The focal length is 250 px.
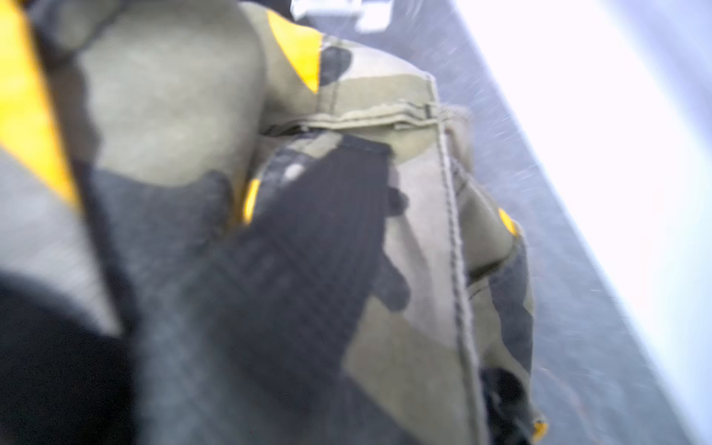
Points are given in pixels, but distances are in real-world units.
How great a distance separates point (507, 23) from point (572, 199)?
13.28 inches

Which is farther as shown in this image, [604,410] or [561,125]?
[561,125]

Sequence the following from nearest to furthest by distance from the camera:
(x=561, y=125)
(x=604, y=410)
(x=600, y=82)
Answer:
(x=604, y=410) < (x=600, y=82) < (x=561, y=125)

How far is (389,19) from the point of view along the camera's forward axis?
1.654ft

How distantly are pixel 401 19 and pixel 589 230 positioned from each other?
0.517m

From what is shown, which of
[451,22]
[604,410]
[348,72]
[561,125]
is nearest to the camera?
[348,72]

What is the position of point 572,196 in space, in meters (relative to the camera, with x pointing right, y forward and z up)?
(0.386, 0.449, 0.030)

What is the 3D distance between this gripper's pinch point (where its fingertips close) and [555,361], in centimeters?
40.3

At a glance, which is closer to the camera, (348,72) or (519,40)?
(348,72)

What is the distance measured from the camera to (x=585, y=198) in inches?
16.99

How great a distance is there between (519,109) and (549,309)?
0.355 m

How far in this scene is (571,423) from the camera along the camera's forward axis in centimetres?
32.9

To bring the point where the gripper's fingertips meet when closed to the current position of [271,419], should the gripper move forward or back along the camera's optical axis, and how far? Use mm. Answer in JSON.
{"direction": "back", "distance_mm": 52}

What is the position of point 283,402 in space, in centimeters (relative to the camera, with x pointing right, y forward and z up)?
(-1.3, 4.5, -3.2)

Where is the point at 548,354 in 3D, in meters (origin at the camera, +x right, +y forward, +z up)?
(0.267, 0.351, -0.185)

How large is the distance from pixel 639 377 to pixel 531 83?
47.8 cm

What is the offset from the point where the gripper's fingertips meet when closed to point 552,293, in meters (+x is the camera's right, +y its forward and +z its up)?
(0.298, 0.288, -0.063)

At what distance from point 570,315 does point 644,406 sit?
0.146 m

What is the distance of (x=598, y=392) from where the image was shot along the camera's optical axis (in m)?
0.349

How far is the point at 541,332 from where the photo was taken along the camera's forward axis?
0.359 meters

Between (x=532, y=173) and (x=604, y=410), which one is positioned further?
(x=532, y=173)

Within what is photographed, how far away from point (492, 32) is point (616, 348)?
0.570 meters

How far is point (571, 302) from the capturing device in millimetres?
384

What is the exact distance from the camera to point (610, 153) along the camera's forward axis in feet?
1.274

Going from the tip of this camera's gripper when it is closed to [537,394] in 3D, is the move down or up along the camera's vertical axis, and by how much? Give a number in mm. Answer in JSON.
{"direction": "down", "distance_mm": 174}

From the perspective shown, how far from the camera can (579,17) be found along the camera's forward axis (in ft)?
1.262

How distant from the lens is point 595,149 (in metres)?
0.405
